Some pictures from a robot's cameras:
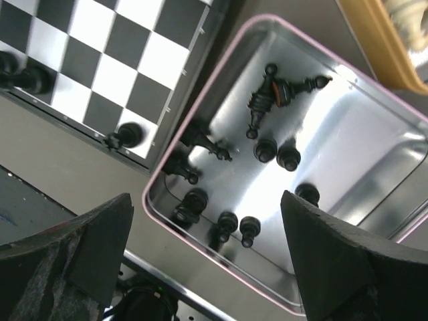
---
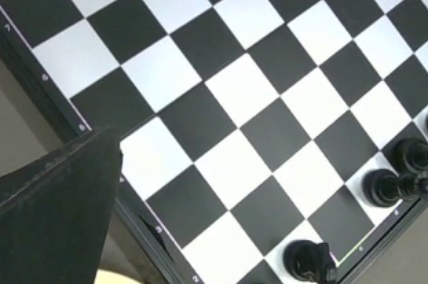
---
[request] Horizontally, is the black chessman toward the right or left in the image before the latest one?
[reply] left
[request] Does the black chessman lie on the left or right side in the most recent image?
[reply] right
